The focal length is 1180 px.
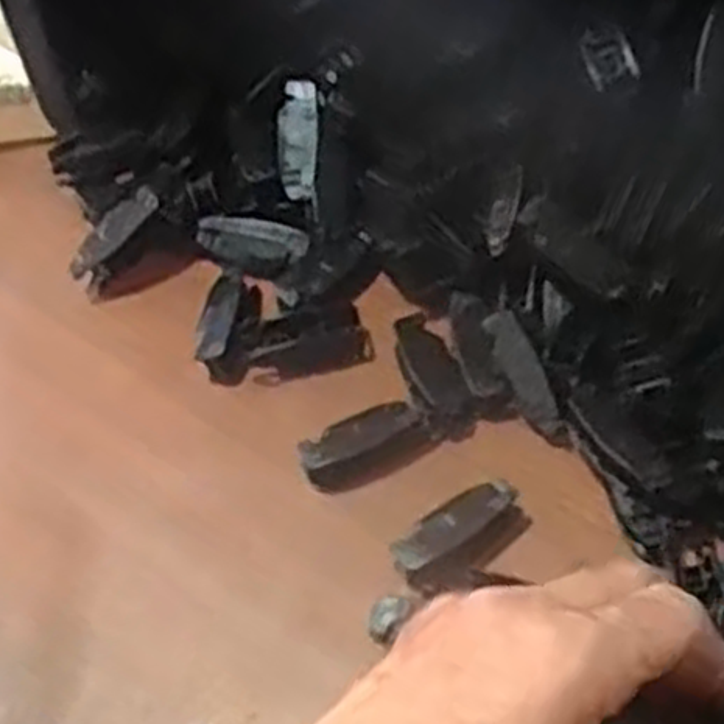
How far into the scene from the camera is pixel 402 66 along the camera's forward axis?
1.579ft

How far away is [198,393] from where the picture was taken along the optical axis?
0.468 meters

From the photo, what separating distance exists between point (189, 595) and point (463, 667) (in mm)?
169

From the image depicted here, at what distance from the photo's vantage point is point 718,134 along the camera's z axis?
0.430 meters

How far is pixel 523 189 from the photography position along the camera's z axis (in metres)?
0.451

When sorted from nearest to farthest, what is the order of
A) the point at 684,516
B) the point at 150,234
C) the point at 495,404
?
the point at 684,516, the point at 495,404, the point at 150,234

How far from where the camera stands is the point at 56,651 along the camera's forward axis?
0.406 meters

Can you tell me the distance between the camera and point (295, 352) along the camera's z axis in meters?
0.467

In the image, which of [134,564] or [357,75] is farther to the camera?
[357,75]

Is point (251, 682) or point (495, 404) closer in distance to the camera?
point (251, 682)

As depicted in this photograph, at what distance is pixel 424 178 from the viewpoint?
472 mm

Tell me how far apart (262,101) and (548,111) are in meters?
0.129

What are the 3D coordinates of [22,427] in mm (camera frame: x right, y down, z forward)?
(-137, 27, 475)

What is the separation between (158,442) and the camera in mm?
462

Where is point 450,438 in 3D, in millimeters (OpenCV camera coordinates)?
(34, 29, 446)

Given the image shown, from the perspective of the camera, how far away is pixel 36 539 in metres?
0.440

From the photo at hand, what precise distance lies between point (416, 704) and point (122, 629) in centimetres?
16.8

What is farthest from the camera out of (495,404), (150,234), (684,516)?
(150,234)

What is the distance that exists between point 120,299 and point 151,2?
0.126 m

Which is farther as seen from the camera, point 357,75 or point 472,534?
point 357,75

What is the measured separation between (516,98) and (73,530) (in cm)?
23.5

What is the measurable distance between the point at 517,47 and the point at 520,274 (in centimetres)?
8.6

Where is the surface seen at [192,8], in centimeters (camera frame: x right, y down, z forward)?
(-7.3, -15.1, 51.5)
